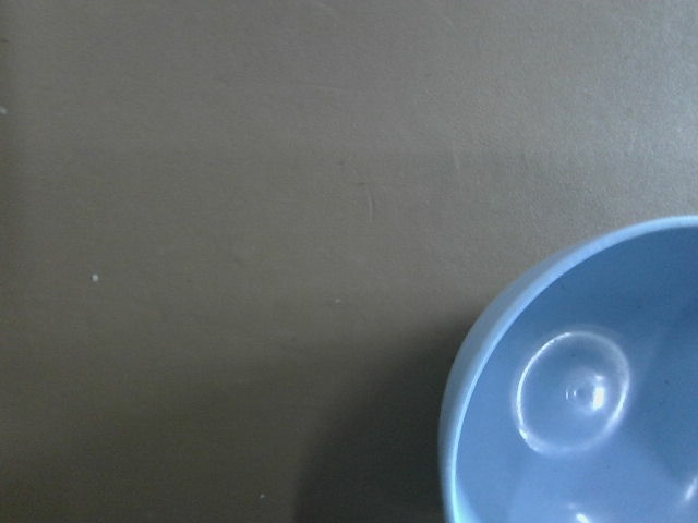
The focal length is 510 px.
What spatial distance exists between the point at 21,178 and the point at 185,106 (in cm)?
5.9

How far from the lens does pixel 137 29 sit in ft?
0.55

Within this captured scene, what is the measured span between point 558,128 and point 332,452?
14.4cm

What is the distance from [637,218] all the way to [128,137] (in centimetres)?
18.6

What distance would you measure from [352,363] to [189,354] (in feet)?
0.19

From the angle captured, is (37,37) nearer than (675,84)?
Yes

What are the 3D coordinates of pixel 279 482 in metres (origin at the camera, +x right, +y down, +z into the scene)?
(-0.025, 0.078, 0.183)

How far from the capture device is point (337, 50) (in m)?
0.18

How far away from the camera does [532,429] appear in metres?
0.18

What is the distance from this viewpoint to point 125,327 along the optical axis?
174 millimetres

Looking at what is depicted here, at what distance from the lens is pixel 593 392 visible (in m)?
0.18

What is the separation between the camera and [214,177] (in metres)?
0.17

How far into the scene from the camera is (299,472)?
7.21 inches

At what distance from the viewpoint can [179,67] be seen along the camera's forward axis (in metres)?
0.17

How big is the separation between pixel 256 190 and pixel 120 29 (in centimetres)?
6.9

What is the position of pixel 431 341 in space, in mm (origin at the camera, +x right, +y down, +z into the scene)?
(30, 28, 185)

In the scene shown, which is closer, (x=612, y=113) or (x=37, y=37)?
(x=37, y=37)

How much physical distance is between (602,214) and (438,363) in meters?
0.08

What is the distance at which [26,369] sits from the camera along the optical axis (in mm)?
171

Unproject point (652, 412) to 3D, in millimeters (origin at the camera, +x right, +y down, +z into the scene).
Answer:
(108, 53, 180)
